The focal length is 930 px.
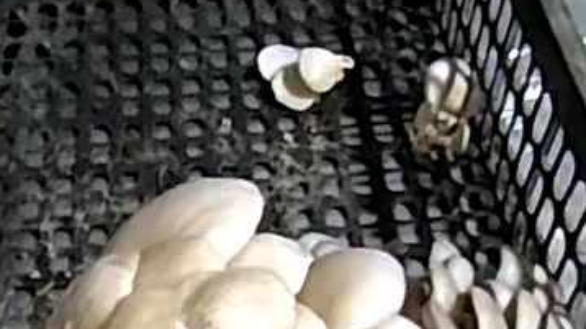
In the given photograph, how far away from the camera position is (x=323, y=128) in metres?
0.701

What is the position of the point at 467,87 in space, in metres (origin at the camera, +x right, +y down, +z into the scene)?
(0.125, -0.055, 0.674)

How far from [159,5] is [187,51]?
0.058 meters

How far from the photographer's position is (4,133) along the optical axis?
68.8cm

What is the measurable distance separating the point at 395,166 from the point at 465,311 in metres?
0.212

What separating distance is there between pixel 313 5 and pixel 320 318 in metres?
0.567

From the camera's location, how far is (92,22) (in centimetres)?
76.8

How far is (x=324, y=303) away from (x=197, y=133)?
0.458 meters

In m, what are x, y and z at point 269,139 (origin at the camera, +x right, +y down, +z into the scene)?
(-0.018, -0.018, 0.692)

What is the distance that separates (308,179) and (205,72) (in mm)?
136

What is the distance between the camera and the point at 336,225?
64.7 cm

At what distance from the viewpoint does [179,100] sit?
0.720 meters

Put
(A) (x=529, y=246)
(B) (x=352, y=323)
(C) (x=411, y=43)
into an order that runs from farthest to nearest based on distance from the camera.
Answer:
(C) (x=411, y=43)
(A) (x=529, y=246)
(B) (x=352, y=323)

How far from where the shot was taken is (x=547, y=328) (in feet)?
1.557

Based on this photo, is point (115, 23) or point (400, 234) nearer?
point (400, 234)

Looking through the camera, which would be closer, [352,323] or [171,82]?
[352,323]

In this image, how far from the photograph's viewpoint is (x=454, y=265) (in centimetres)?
52.6

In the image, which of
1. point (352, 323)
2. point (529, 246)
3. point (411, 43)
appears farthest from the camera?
point (411, 43)

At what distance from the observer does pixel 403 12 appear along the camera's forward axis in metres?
0.791

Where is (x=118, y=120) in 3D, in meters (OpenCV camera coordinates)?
(-0.133, -0.034, 0.705)

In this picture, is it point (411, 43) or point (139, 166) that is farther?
point (411, 43)

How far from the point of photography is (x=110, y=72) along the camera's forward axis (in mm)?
734

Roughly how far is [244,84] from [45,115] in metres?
0.156
